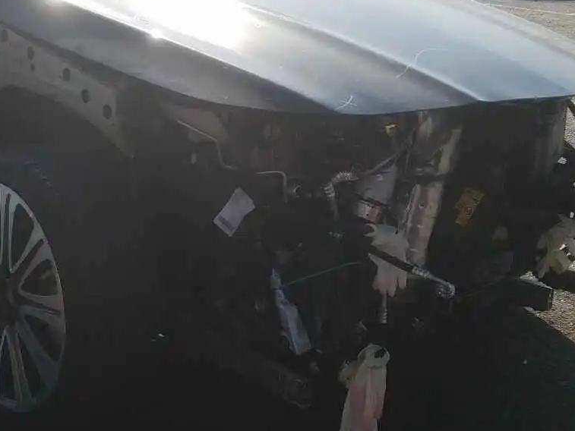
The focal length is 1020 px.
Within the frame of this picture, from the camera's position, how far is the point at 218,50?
246cm

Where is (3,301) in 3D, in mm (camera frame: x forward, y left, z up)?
(2843, 805, -247)

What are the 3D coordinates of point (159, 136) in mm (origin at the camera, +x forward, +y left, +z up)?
(2630, 332, 204)

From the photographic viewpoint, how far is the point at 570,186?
126 inches

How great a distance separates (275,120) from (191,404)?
109cm

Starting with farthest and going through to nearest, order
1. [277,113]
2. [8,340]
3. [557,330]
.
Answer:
[557,330]
[8,340]
[277,113]

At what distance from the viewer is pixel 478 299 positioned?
2.98 metres

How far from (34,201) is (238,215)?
56 centimetres

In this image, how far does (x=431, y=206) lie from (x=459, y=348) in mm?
770

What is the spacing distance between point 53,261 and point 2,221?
27cm

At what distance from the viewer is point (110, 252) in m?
2.57

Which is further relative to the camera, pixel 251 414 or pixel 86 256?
pixel 251 414

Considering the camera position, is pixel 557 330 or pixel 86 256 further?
pixel 557 330

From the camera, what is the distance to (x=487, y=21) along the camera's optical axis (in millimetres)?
3235

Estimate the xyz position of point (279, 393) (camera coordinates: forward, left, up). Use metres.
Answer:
(2.48, 0.02, -0.42)

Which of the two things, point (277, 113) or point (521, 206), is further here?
point (521, 206)

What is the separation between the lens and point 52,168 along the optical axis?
2649 millimetres

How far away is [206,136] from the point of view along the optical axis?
255 centimetres

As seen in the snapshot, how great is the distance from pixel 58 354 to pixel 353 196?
88 cm

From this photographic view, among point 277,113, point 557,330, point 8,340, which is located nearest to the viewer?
point 277,113

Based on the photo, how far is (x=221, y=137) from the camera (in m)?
2.53

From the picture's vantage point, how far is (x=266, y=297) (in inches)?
99.1

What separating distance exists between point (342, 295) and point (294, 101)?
1.64 ft
